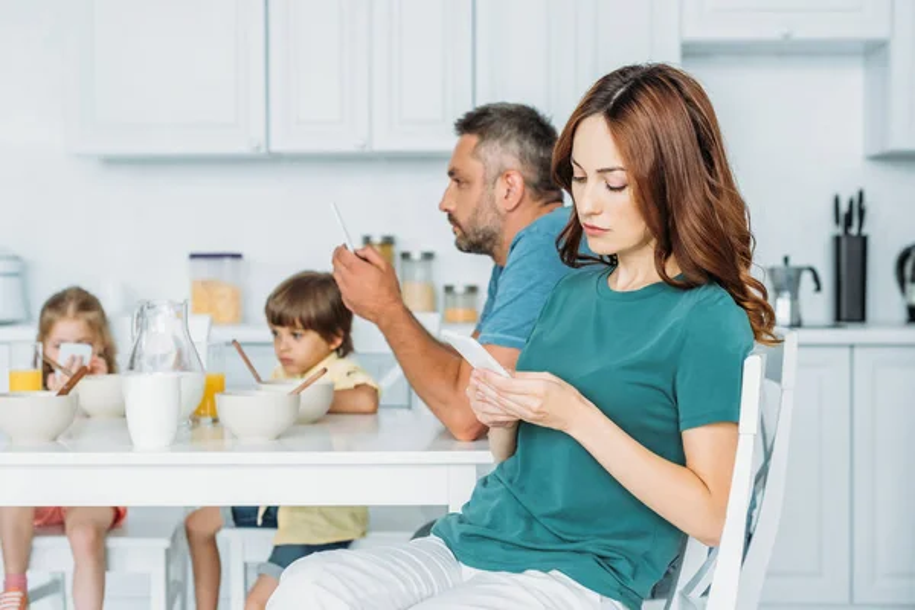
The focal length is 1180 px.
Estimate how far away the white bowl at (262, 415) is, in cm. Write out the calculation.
Opposite edges: (217, 413), (298, 413)
Actual size ≈ 12.0 cm
Size in pixels = 298 − 217 = 81 px
Distance from the camera = focal length × actual size ÷ size in pixels = 1180 × 12.0 ÷ 81 = 174.8 cm
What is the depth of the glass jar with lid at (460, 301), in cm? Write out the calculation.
Opposite edges: (468, 284), (468, 323)
Actual size ≈ 12.3 cm
Size in pixels = 323 − 284 = 39 px
Distance from the camera = focal length × actual size ÷ size in pixels = 1180 × 12.3 ÷ 39 = 372.2 cm
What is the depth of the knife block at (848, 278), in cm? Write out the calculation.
Opposite edges: (850, 233), (850, 323)
Actual size ≈ 28.0 cm
Size in pixels = 323 − 233 = 90 px
Distance from the camera = focal length × actual size ÷ size in pixels = 1180 × 28.0 ÷ 90 = 367.1 cm
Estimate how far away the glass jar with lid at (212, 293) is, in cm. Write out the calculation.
Opposite edges: (216, 252), (216, 324)
Actual size ≈ 22.9 cm
Size in pixels = 324 − 252 = 72 px
Distance from the camera = focal length × actual size ÷ size in pixels = 1180 × 22.9 ÷ 72 = 375.3 cm
